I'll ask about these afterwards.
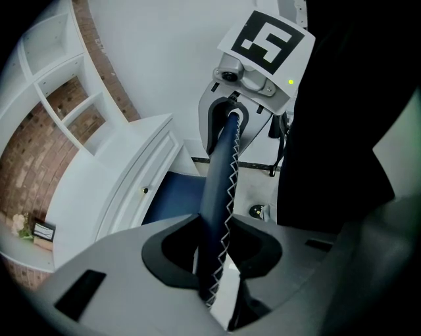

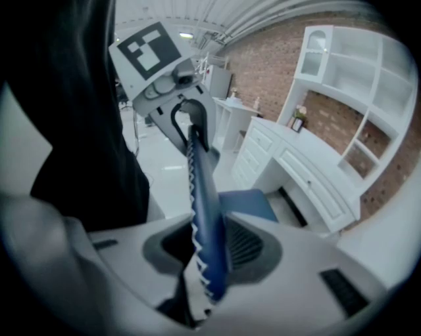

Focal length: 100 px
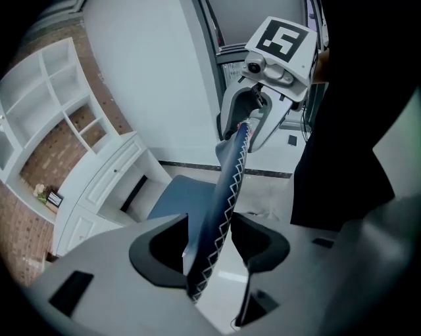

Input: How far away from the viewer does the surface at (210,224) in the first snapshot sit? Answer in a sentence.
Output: Its depth is about 9.1 cm.
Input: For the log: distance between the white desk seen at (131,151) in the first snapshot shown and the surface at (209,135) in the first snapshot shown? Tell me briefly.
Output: Close to 27.4 cm.
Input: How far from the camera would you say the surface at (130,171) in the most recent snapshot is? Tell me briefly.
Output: Close to 112.1 cm.
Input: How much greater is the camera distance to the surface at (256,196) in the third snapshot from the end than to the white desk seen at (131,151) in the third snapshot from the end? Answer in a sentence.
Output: It's 54.8 cm farther away.
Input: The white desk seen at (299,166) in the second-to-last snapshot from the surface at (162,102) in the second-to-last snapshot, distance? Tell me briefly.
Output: 67.1 cm or so.
